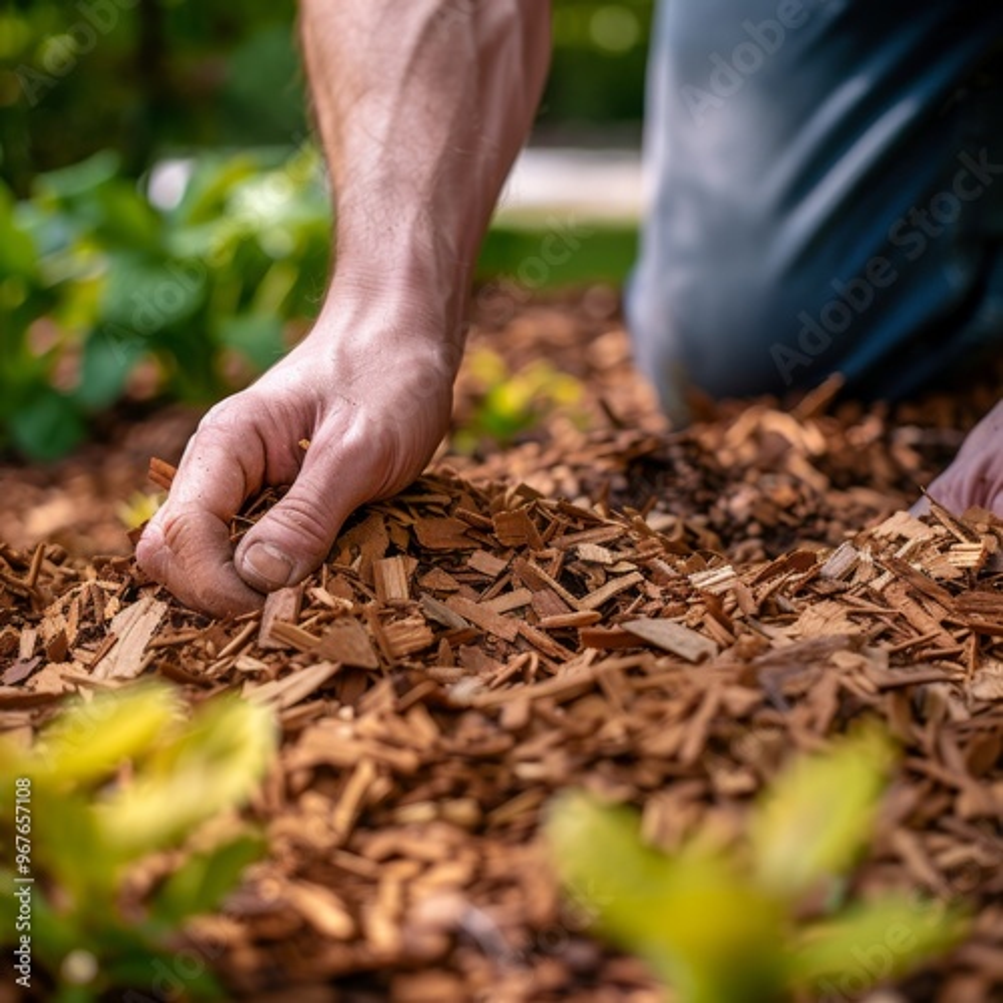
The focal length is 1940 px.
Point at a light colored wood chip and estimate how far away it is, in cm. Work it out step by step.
Location: (291, 687)
Endpoints: (249, 699), (340, 666)
Apparent size = √((340 - 249)² + (699 - 666)²) = 97 px
Real size ≈ 3.2 cm
Depth = focal length × real size / apparent size = 1940 × 3.2 / 97 = 64.0 cm
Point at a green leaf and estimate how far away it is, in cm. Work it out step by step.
Location: (193, 777)
Endpoints: (109, 843), (271, 713)
Apparent size = √((271 - 109)² + (843 - 713)²) = 208 px
Real size ≈ 5.9 cm
Depth = focal length × real size / apparent size = 1940 × 5.9 / 208 = 55.0 cm
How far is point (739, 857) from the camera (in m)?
0.561
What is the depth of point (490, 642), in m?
0.697
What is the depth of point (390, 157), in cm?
85.7
